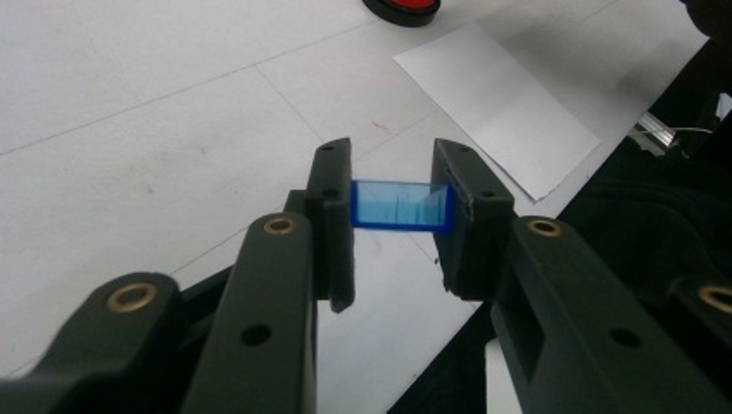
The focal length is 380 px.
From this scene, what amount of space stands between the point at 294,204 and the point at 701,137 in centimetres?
100.1

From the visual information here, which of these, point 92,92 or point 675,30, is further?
point 675,30

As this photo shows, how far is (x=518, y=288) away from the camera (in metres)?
0.08

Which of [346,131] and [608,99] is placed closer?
[346,131]

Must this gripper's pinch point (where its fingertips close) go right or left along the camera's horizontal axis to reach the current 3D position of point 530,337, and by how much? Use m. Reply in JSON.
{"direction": "right", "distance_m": 0.029}

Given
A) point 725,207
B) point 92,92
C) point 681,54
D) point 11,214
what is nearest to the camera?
point 11,214

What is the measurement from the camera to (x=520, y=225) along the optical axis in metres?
0.08

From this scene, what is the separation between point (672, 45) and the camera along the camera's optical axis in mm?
421

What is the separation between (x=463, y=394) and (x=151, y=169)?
19.2 cm

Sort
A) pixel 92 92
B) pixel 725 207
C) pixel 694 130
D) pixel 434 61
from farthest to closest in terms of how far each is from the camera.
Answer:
pixel 694 130
pixel 725 207
pixel 434 61
pixel 92 92

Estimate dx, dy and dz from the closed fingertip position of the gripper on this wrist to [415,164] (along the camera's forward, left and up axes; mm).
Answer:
(129, -26, 22)

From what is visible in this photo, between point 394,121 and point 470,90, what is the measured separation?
0.08 m

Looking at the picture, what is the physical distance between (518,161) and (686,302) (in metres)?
0.21

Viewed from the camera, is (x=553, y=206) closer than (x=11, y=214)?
No

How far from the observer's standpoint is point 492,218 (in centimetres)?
8.7

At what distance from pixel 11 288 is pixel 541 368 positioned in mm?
189

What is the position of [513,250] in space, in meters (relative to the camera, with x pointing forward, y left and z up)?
(0.079, -0.031, -0.009)

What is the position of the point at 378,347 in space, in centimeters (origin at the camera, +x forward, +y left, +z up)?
(17.7, -0.6, -6.6)

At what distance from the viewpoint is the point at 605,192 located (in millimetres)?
293

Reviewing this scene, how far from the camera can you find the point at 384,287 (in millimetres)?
192

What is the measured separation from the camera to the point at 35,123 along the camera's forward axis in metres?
0.18

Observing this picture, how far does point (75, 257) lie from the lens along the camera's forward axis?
0.520 feet

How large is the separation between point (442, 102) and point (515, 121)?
0.195 ft

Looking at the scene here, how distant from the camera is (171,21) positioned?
237mm

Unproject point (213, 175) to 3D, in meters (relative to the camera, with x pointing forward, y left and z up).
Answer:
(0.195, 0.080, 0.017)

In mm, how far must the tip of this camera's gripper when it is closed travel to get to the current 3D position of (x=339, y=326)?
93

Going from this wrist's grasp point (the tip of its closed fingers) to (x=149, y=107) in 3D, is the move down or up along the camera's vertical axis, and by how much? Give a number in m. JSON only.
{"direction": "up", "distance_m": 0.050}
